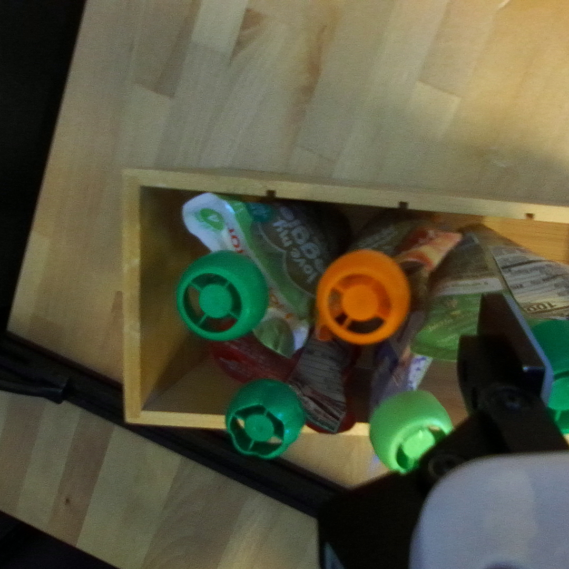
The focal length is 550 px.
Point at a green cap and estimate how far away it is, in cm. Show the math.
Location: (224, 285)
Edges: (180, 315), (263, 277)
Size in the image = √((263 - 180)² + (315 - 277)²) = 91 px
True size ≈ 3.3 cm
Depth = focal length · true size / size in the image = 550 · 3.3 / 91 = 19.9 cm
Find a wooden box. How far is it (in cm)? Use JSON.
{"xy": [178, 390], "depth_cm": 30.4}
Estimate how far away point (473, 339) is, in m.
0.15
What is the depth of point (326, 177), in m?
0.35
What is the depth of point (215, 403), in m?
0.30
